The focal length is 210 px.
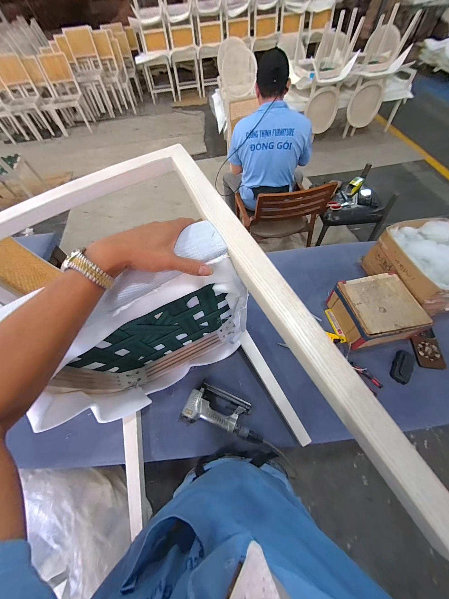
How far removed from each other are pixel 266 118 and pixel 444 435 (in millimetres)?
2001

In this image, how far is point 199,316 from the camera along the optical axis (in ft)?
1.973

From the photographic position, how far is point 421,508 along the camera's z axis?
6.99 inches

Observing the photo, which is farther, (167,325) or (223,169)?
(223,169)

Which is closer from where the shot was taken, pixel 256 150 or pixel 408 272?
pixel 408 272

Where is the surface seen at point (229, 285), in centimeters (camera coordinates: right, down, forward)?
(0.8, -2.3, 34.7)

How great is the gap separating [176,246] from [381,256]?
2.734ft

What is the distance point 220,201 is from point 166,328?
1.189 ft

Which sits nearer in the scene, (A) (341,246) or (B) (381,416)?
(B) (381,416)

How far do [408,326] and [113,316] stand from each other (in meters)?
0.800

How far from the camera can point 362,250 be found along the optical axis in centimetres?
102.7

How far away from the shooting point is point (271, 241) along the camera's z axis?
6.675 feet

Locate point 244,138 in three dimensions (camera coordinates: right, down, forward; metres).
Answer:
(0.124, -0.986, 1.280)

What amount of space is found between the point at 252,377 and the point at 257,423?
140 mm

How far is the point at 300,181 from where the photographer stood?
1.757 metres

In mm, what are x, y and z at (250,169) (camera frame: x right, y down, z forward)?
(170, -859, 1382)

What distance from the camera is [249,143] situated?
4.192ft

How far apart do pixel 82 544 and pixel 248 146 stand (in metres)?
2.028

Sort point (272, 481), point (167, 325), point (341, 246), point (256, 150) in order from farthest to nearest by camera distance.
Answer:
1. point (256, 150)
2. point (341, 246)
3. point (167, 325)
4. point (272, 481)

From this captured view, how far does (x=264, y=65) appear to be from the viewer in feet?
3.599

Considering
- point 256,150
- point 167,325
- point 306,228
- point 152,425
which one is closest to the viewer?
point 167,325

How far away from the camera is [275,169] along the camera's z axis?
53.77 inches

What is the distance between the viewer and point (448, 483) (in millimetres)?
1085
